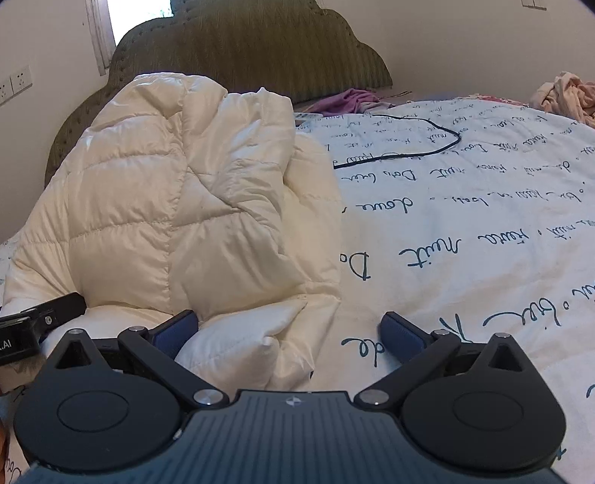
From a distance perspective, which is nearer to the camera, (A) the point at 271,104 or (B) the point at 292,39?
(A) the point at 271,104

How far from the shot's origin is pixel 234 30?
3.118 ft

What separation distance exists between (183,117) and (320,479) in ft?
0.80

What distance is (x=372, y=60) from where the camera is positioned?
1.53 metres

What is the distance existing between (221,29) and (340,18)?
79.9cm

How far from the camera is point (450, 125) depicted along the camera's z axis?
0.41 metres

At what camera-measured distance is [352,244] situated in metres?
0.20

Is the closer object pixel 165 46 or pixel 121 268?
pixel 121 268

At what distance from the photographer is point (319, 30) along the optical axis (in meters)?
1.22

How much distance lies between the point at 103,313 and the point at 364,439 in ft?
0.55

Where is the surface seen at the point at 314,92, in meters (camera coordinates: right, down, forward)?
(0.090, -0.782, 1.331)

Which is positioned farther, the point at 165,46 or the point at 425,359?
the point at 165,46

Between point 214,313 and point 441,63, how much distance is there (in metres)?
1.97

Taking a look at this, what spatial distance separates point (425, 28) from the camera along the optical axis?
4.262ft

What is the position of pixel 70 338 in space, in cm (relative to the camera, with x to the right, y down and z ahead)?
(-7.5, 3.1, 6.6)

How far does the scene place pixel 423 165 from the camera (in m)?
0.29

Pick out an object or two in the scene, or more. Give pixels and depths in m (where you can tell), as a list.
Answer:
- headboard (257, 47): 1.047 m
- jacket (173, 206): 0.157 m
- purple garment (352, 98): 0.810 m
- black cable (423, 154)
- bedspread (465, 236): 0.179 m

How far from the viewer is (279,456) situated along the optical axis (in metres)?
0.04
